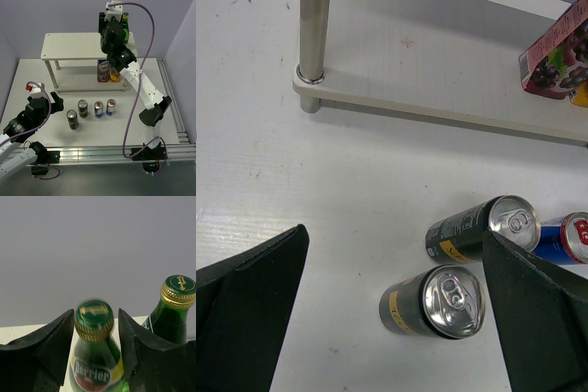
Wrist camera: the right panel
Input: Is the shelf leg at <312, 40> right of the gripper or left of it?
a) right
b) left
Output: b)
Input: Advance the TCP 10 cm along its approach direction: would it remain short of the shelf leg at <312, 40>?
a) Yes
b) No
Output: a)
